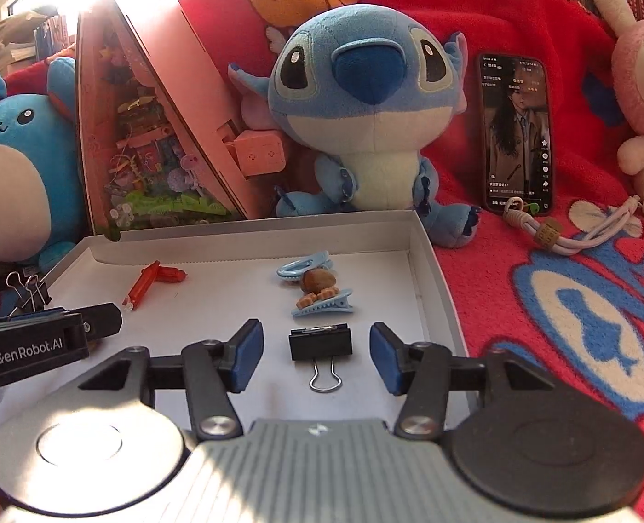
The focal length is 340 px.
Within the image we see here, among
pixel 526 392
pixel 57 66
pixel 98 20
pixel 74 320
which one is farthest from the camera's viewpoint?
pixel 57 66

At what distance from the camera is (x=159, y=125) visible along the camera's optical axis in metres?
0.240

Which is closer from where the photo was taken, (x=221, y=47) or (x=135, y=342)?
(x=135, y=342)

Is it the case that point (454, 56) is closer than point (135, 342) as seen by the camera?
No

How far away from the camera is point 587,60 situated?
9.96 inches

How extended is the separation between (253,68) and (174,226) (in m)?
0.169

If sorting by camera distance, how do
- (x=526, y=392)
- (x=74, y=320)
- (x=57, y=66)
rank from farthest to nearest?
(x=57, y=66)
(x=74, y=320)
(x=526, y=392)

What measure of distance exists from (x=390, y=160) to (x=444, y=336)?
0.135 m

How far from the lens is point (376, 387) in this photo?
0.536 ft

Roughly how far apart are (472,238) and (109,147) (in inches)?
12.69

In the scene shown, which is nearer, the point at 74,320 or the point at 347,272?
the point at 74,320

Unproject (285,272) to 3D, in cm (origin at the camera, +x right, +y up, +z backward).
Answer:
(-2.5, -0.8, -23.4)

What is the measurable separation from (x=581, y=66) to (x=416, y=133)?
26.7 cm

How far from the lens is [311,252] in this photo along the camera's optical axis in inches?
10.13

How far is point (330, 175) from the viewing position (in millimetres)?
250

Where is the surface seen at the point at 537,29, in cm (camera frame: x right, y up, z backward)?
(22.2, 23.3, -23.7)

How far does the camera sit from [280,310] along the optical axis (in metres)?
0.217

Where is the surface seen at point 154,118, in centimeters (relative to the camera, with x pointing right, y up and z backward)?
(-13.6, 11.4, -23.7)

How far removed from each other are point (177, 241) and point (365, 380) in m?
0.187

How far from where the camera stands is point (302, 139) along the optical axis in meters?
0.245

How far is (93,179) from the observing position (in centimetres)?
25.4

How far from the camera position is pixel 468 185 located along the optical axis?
12.16 inches

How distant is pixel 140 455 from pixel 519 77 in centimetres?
38.1
